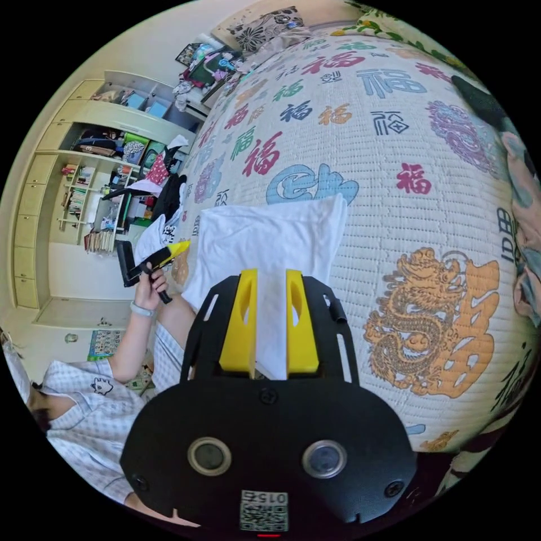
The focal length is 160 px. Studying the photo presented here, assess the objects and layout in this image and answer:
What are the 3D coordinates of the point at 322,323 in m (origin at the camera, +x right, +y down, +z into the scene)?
(0.026, 0.024, 0.076)

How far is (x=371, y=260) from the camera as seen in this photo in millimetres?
146

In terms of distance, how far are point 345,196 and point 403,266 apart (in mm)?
103

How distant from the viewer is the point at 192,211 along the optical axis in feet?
1.489

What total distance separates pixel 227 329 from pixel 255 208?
0.222 m

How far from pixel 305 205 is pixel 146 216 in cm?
248.8

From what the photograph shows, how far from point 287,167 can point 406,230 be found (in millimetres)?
195

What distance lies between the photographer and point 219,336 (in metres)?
0.070

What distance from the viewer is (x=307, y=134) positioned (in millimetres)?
197

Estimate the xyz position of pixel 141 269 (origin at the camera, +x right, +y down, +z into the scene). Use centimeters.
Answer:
(-29.1, -1.4, 28.2)

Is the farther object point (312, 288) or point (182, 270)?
point (182, 270)

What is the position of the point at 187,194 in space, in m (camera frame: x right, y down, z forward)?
(-0.318, -0.307, 0.507)

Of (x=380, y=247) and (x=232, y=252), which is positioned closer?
(x=380, y=247)

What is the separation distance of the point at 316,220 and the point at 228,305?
154 mm

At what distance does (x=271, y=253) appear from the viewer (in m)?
0.223

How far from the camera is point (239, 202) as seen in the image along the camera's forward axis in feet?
0.947

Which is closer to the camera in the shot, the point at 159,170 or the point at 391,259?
the point at 391,259

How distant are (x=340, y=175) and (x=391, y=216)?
3.28 inches

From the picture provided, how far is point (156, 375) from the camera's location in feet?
1.077

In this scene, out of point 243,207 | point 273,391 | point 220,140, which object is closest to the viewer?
point 273,391

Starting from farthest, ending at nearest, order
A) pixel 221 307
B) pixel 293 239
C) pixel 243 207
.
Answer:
1. pixel 243 207
2. pixel 293 239
3. pixel 221 307

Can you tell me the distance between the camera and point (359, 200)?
0.510 ft

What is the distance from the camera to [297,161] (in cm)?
20.9
